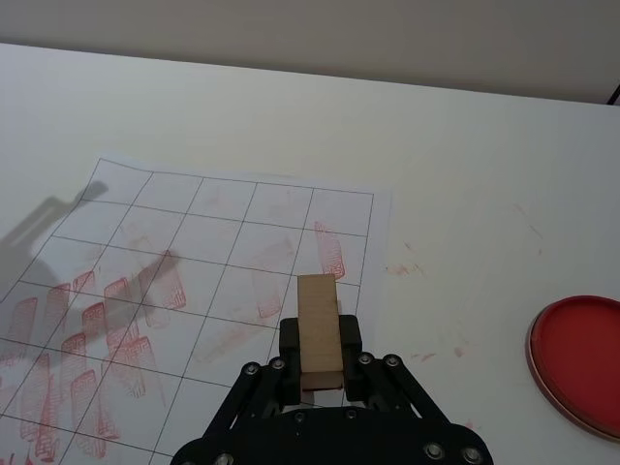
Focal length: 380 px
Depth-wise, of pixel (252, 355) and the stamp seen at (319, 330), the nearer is the stamp seen at (319, 330).
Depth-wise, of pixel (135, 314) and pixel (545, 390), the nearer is pixel (545, 390).
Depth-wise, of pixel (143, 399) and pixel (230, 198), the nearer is pixel (143, 399).
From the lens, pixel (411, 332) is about 0.19 m away.
